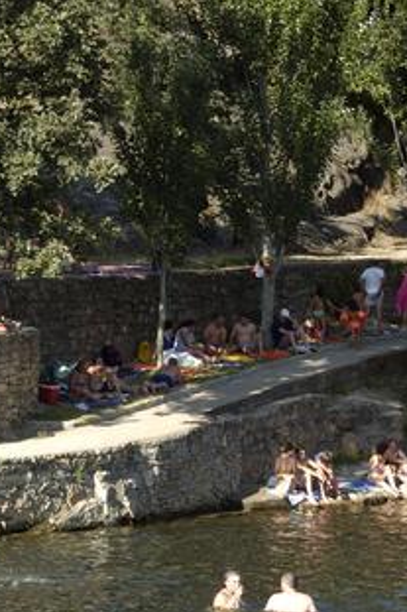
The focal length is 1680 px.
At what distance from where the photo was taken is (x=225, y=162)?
40167 mm

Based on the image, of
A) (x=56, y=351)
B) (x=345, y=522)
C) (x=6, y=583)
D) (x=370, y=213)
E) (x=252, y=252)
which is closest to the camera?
(x=6, y=583)

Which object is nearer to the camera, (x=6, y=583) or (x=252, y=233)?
(x=6, y=583)

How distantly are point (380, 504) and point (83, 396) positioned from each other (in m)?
6.51

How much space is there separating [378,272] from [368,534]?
16.3 metres

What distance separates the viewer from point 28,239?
32.2 meters

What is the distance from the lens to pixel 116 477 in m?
29.6

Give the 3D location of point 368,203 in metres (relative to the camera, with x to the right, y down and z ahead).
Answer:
(5.90, -3.65, 59.82)

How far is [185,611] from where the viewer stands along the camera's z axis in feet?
77.6

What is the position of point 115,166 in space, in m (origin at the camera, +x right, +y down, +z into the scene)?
(-1.81, -2.85, 34.37)

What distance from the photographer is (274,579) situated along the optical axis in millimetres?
25850

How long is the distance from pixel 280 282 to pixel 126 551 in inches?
692

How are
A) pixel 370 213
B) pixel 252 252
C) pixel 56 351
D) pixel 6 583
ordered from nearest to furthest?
1. pixel 6 583
2. pixel 56 351
3. pixel 252 252
4. pixel 370 213

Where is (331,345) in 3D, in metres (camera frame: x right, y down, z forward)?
(3.21, 0.99, 42.28)

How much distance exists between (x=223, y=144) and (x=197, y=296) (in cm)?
418

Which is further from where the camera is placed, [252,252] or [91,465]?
[252,252]

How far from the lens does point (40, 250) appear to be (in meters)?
31.5

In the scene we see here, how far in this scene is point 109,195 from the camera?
49830mm

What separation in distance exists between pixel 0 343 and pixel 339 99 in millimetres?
13046

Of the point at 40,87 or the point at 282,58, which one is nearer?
the point at 40,87

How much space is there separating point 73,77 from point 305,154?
27.6 ft

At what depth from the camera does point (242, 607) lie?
23.8 metres

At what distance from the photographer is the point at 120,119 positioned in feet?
126
